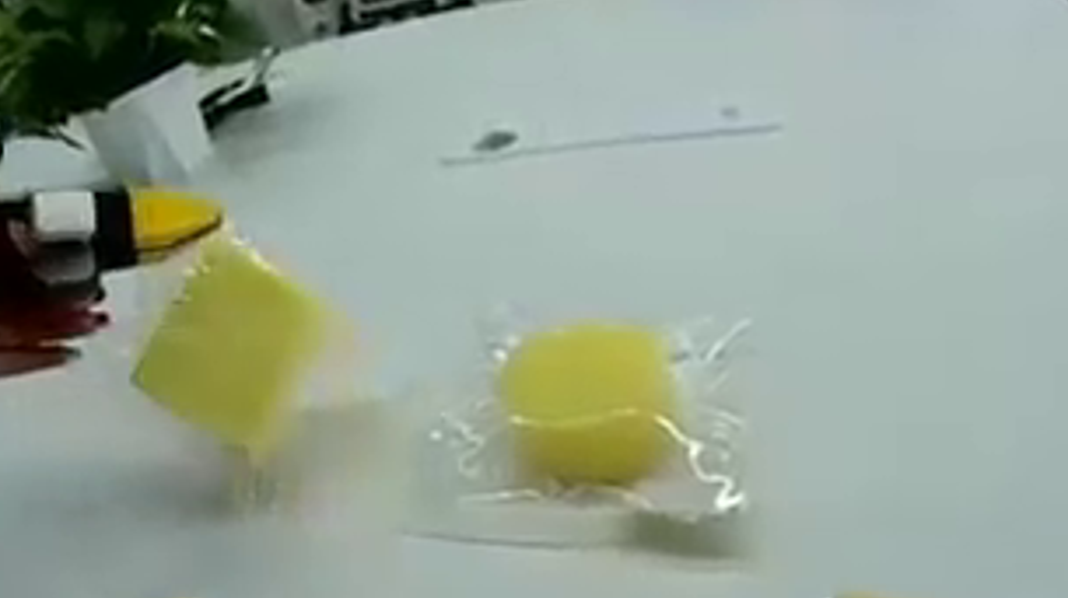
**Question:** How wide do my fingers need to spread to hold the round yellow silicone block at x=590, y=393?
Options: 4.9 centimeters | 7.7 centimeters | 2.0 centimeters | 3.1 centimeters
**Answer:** 7.7 centimeters

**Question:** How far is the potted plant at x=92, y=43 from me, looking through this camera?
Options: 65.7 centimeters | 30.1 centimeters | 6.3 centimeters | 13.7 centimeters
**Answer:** 65.7 centimeters

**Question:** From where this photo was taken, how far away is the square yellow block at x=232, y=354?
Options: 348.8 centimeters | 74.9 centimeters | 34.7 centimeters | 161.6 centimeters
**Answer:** 34.7 centimeters

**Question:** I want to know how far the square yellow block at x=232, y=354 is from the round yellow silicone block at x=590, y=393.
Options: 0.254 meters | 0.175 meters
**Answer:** 0.175 meters

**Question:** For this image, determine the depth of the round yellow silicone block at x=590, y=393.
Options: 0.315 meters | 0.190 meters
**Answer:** 0.315 meters

